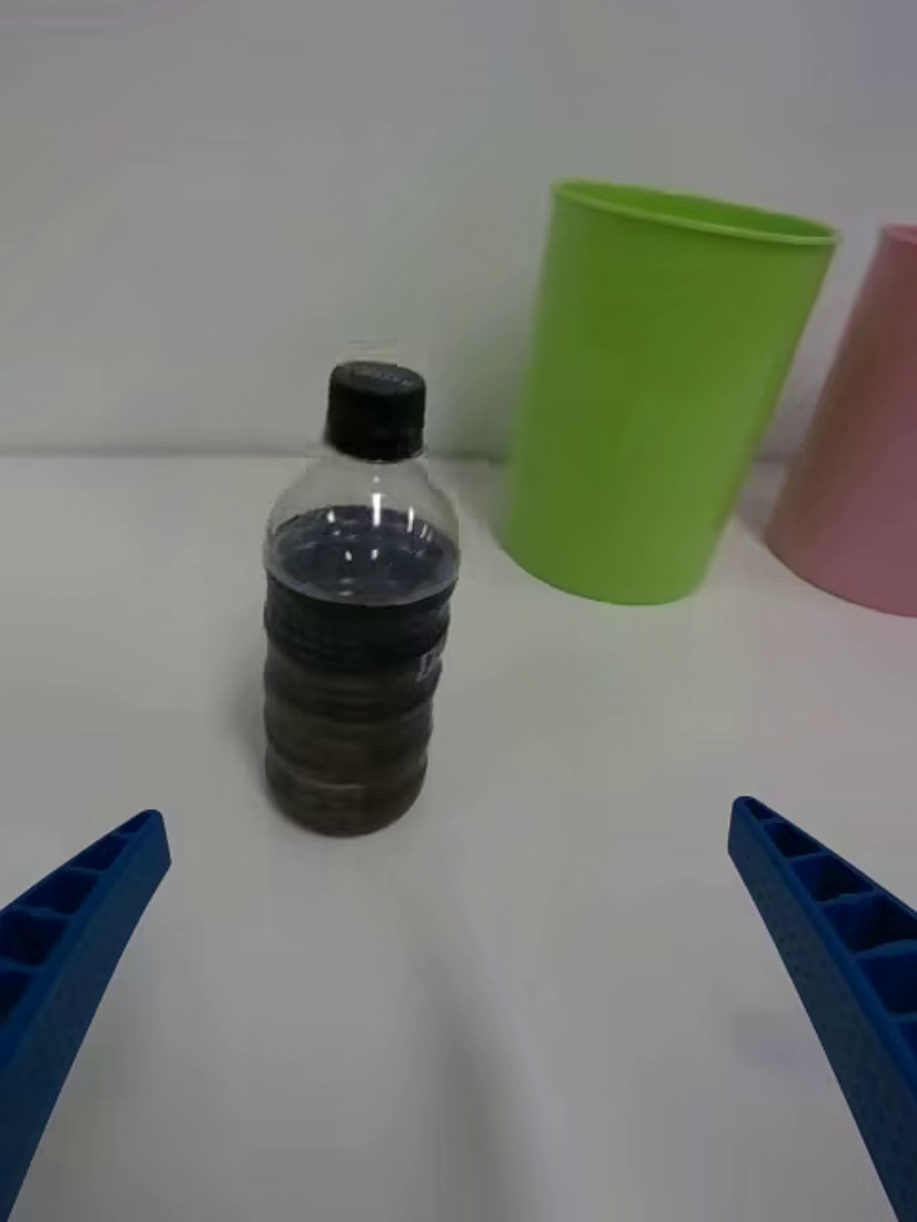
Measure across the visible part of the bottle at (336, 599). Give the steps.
Real span ≈ 6.4 cm
Opposite edges: (266, 599), (451, 599)
Span in the image = 451 - 266 = 185 px
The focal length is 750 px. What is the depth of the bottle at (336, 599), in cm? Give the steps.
Distance from the camera = focal length × real span / span in the image = 750 × 6.4 / 185 = 25.9 cm
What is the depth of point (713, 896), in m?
0.296
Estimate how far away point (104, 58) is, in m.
0.442
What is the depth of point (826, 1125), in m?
0.230
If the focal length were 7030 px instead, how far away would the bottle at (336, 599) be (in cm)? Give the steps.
Distance from the camera = focal length × real span / span in the image = 7030 × 6.4 / 185 = 243.2 cm
